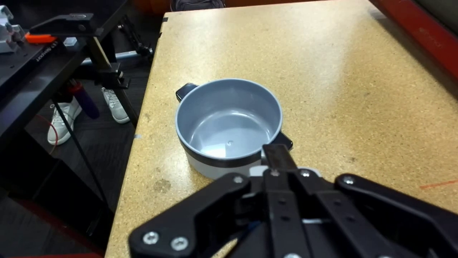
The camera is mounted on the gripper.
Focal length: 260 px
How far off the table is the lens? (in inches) 11.0 in
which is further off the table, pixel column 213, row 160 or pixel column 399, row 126 pixel column 213, row 160
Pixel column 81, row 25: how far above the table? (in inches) 4.2 in
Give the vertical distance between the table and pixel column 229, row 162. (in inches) 2.2 in
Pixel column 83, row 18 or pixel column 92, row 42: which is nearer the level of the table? pixel column 92, row 42
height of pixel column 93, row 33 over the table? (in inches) 3.8 in
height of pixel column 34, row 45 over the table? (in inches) 3.3 in
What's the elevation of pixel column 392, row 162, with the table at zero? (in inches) 0.0 in
